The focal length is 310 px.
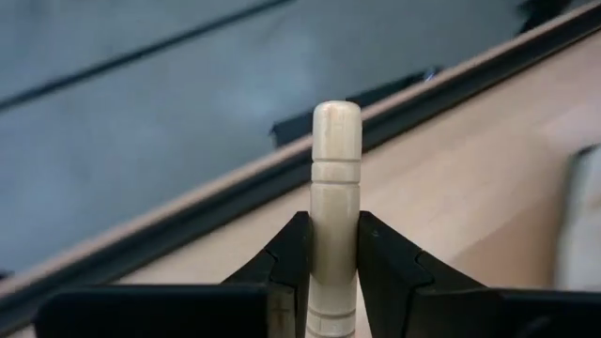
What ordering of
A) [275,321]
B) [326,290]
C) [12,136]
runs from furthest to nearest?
1. [12,136]
2. [326,290]
3. [275,321]

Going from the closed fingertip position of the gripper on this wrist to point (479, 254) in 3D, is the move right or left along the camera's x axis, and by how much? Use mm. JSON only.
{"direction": "right", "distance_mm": 115}

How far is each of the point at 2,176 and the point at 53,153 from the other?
18.5 cm

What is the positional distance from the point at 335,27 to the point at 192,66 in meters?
0.730

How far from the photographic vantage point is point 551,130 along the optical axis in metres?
0.262

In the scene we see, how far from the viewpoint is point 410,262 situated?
6.8 centimetres

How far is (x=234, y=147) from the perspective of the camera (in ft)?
4.029

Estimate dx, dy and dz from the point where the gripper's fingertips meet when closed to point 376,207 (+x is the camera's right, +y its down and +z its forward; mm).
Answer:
(44, 8, 118)

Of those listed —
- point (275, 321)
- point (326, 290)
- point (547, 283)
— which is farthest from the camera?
point (547, 283)

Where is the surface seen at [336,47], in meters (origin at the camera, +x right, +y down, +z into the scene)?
(0.162, -0.607, 1.478)

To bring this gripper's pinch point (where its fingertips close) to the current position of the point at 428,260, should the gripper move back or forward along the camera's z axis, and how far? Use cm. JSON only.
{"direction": "back", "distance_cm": 4.0}

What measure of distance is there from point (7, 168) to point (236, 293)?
1.594 meters

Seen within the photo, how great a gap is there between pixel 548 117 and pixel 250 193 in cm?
26.9

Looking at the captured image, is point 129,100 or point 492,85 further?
point 129,100

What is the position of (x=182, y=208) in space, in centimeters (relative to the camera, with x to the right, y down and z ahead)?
(-8.4, 2.6, 21.2)

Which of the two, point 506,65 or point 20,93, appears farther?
point 20,93

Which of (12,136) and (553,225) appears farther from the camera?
(12,136)

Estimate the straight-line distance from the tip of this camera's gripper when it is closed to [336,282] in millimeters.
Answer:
21

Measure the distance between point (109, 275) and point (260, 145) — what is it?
106.0 centimetres

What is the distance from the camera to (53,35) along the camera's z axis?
1.453 m

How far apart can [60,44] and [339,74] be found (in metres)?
1.333

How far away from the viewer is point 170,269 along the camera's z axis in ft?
0.671

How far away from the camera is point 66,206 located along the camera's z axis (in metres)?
1.103

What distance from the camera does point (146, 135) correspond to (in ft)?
4.062

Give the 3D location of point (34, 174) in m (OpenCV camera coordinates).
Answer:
(-1.029, 0.009, 1.149)

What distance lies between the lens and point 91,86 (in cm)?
132.9

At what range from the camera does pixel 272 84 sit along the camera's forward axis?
1.369 metres
